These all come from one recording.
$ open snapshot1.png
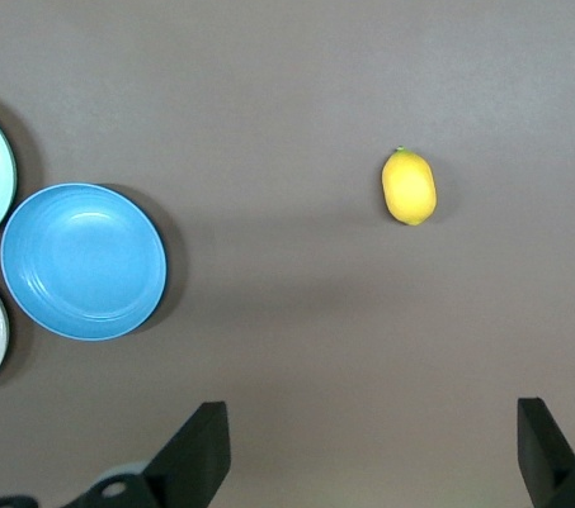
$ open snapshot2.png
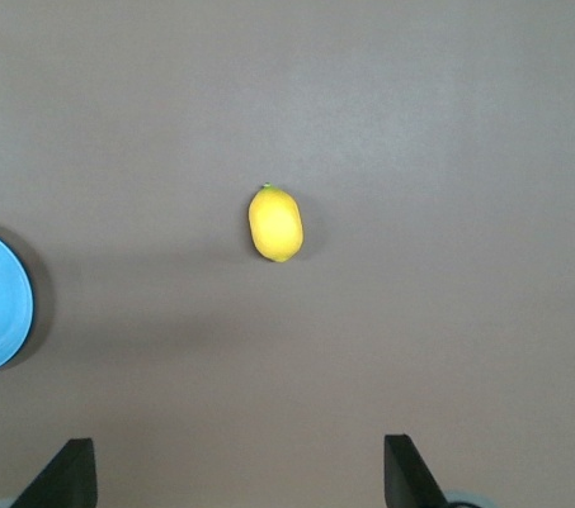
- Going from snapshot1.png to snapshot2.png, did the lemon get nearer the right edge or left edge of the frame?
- Left edge
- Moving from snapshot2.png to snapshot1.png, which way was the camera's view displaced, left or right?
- Left
